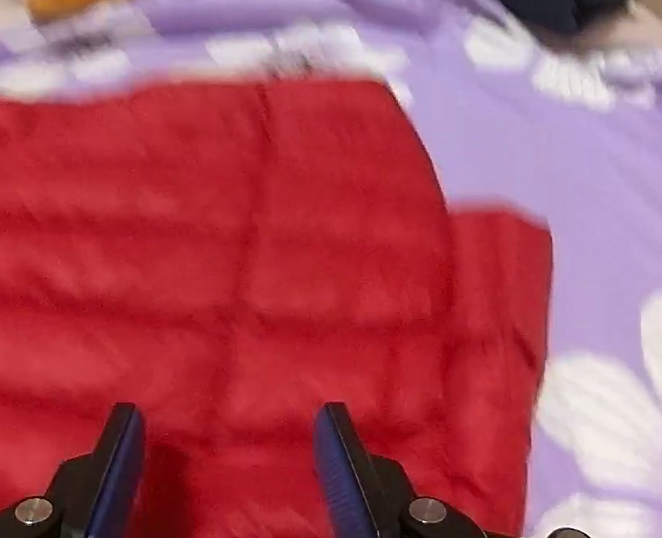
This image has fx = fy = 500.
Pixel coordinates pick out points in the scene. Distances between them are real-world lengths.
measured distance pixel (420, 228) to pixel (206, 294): 0.085 meters
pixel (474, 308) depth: 0.175 meters
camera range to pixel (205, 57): 0.434 meters
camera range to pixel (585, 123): 0.319 meters
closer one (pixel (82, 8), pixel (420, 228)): pixel (420, 228)
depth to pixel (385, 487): 0.088 meters
